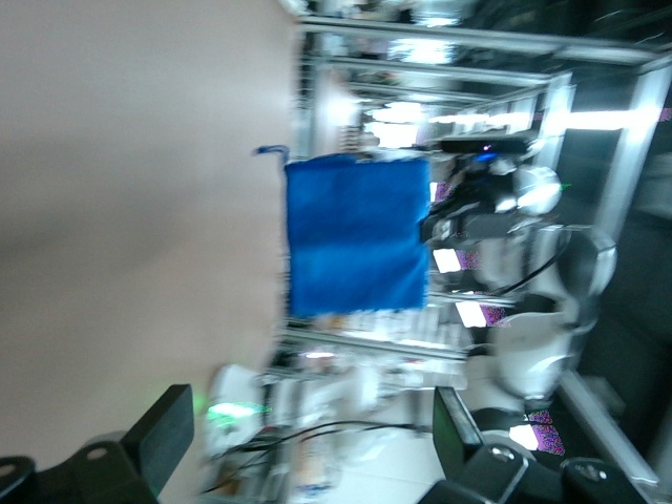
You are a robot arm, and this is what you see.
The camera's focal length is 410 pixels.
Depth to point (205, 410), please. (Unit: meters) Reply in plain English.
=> The estimated depth of point (205, 410) from the camera is 0.914 meters.
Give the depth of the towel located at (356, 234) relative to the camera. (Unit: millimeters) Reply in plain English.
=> Looking through the camera, the towel located at (356, 234) is about 417 millimeters away.
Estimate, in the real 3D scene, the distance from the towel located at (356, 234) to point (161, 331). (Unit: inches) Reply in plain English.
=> Measured in 3D, the distance from the towel located at (356, 234) to point (161, 331) is 16.9 inches.
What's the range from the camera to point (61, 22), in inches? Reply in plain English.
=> From the viewpoint of this photo, point (61, 22) is 15.7 inches away.
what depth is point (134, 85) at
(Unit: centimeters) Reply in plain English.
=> Seen from the camera, point (134, 85) lies at a depth of 52.9 centimeters.
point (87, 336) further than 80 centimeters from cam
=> No.
